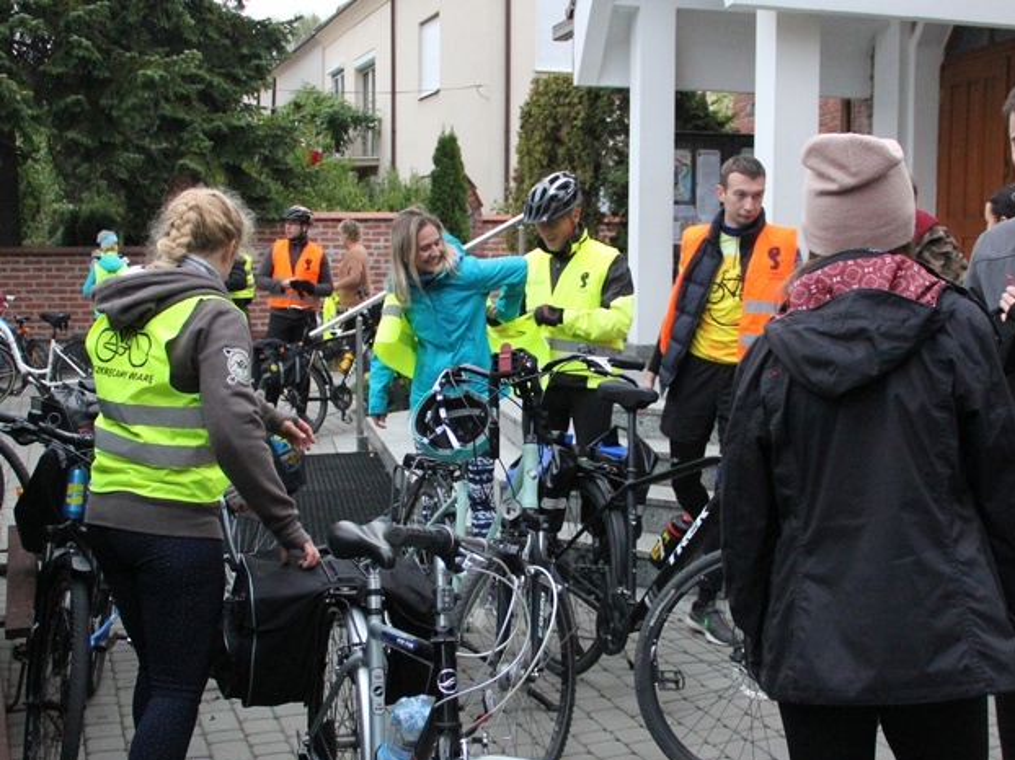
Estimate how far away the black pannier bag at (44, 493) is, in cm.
415.6
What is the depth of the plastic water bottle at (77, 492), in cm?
417.6
